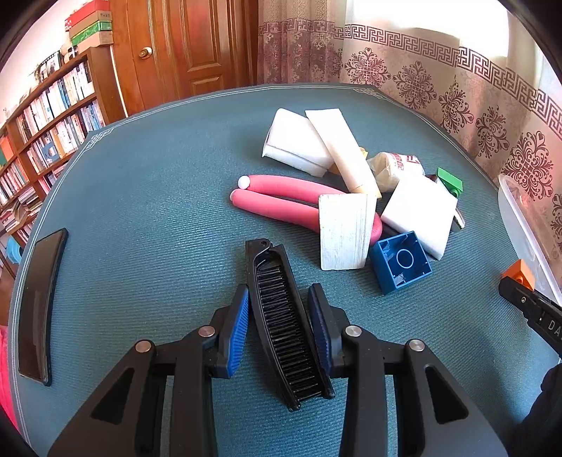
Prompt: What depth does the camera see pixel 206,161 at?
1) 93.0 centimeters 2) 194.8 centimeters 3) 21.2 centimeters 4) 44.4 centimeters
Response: 3

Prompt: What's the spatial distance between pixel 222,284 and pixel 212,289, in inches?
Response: 0.3 inches

